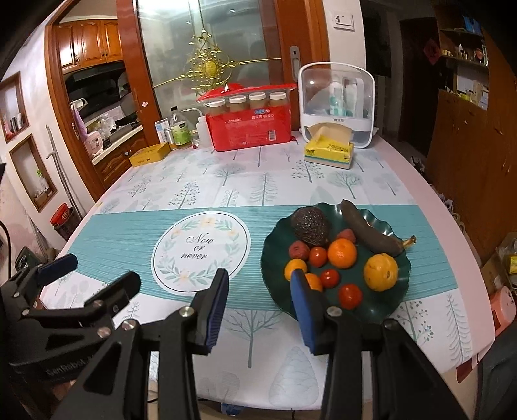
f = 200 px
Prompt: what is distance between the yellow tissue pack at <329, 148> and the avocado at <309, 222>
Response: Roughly 0.305 m

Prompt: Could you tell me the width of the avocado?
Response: Roughly 0.058 m

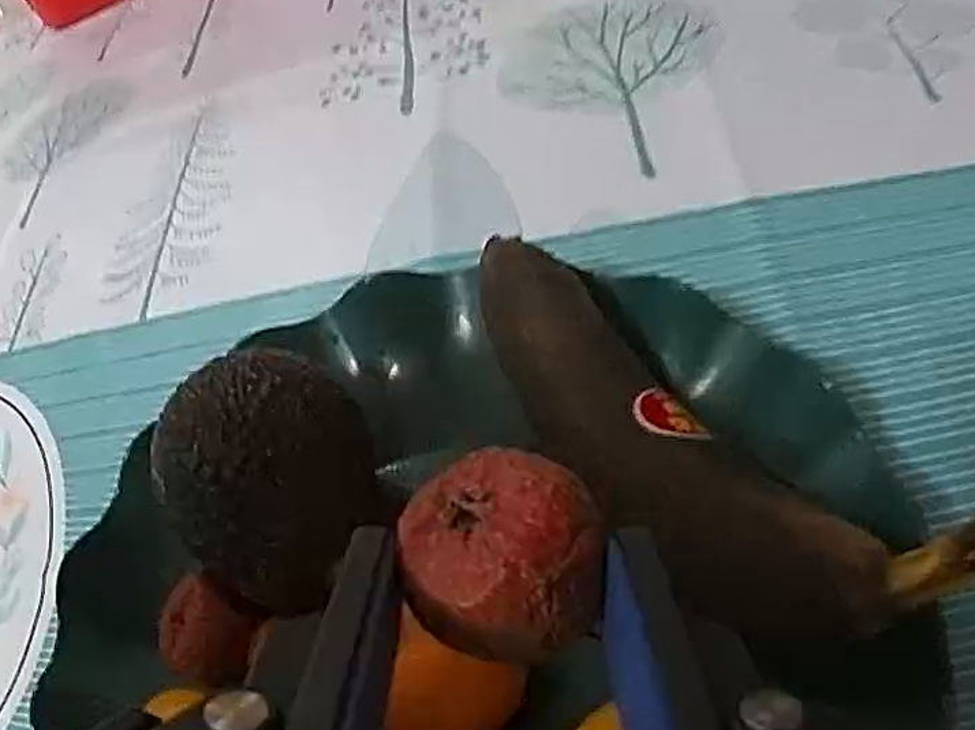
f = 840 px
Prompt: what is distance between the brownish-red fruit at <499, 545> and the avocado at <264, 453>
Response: Roughly 0.099 m

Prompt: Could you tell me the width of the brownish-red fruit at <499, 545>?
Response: Roughly 0.028 m

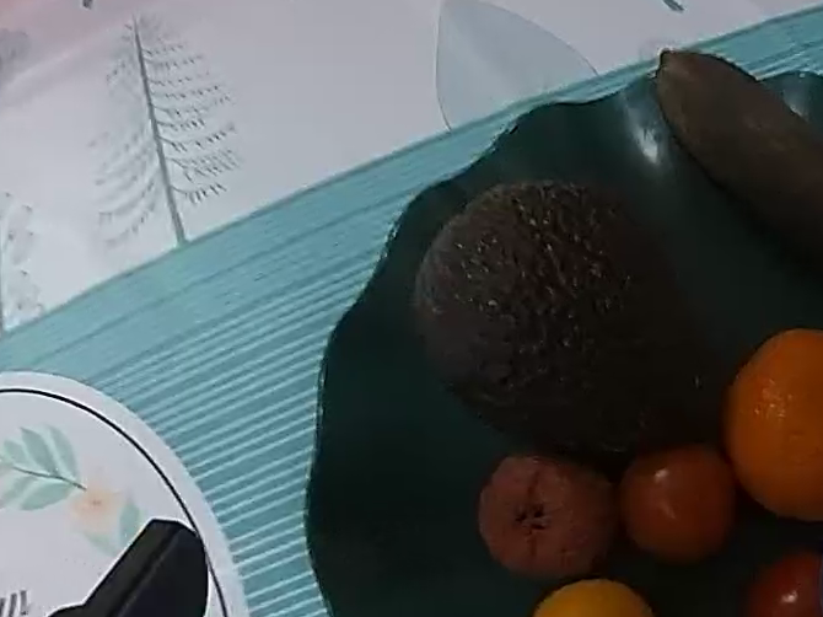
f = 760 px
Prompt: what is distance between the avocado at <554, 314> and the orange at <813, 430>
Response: Roughly 0.064 m

